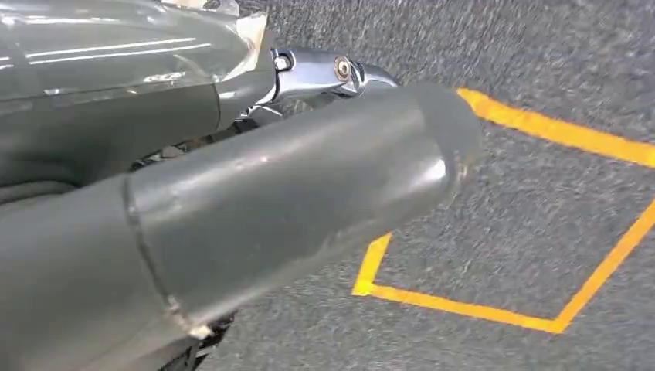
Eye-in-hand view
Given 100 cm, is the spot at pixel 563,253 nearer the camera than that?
yes
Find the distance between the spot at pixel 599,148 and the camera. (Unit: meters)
0.60 m
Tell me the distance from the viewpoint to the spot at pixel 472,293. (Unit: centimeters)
78 cm
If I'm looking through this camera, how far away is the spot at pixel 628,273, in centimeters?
75 cm
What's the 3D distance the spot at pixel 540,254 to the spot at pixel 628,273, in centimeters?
22 cm
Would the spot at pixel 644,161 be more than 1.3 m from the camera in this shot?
no
